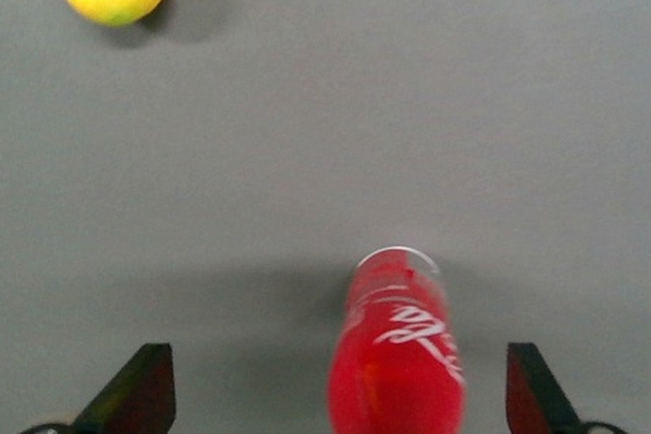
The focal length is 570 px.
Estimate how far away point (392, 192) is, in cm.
30.5
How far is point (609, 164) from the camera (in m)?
0.301
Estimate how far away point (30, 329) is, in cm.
32.0
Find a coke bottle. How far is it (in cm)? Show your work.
Location: (395, 371)
Opposite edges: (329, 379), (464, 379)
Size in the image = 464 − 329 = 135 px
Real size ≈ 4.5 cm
Distance = focal length × real size / size in the image = 570 × 4.5 / 135 = 19.0 cm
